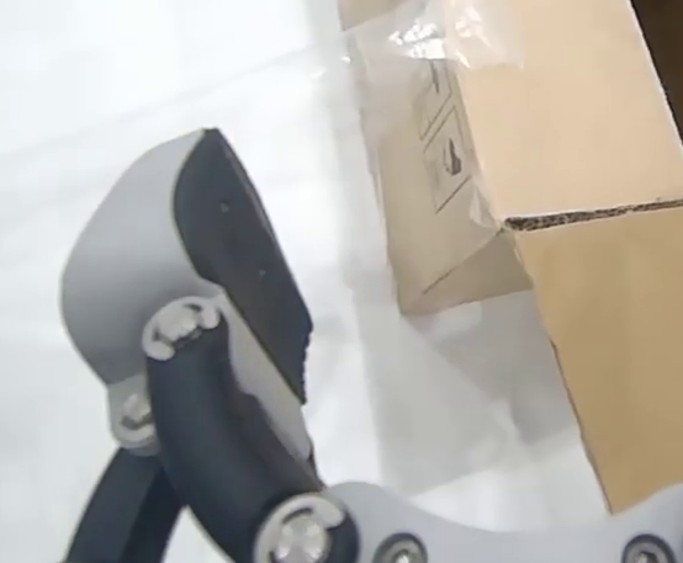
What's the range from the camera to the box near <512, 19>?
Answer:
24 cm
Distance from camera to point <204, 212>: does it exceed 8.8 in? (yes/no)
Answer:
no
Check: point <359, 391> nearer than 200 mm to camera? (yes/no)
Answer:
no
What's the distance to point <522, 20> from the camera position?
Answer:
24 cm
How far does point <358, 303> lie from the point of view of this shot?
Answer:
37 cm
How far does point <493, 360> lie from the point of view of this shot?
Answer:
38 cm
